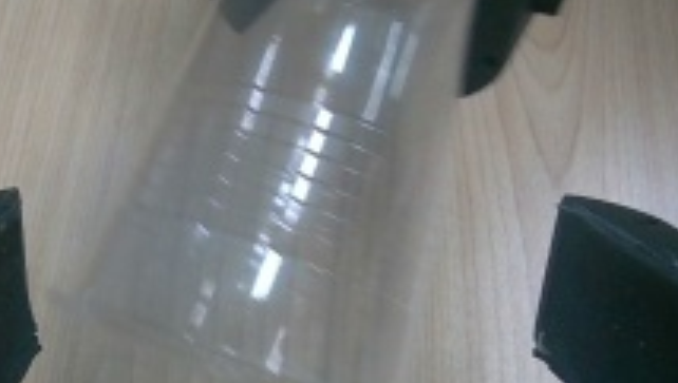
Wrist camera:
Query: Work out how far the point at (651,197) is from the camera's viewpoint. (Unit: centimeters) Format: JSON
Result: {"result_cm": 20.7}
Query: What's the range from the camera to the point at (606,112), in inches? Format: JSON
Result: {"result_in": 8.7}
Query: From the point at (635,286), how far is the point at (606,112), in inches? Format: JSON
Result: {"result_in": 5.7}
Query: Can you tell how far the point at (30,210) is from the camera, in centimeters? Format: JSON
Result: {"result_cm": 22.1}
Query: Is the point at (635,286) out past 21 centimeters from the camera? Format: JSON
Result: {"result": false}
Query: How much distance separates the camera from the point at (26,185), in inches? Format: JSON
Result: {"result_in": 8.9}
